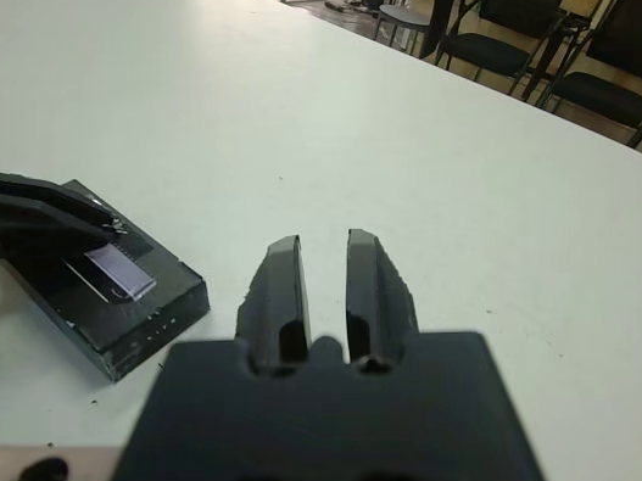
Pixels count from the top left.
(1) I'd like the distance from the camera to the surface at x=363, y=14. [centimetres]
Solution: 362.7 centimetres
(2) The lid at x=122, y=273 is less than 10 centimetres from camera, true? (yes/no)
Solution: No
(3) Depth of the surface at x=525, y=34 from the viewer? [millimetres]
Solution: 2391 millimetres
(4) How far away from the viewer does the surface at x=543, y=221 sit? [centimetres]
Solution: 31.2 centimetres
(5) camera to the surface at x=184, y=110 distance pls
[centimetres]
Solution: 36.7 centimetres
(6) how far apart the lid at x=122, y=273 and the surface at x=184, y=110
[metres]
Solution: 0.238 metres
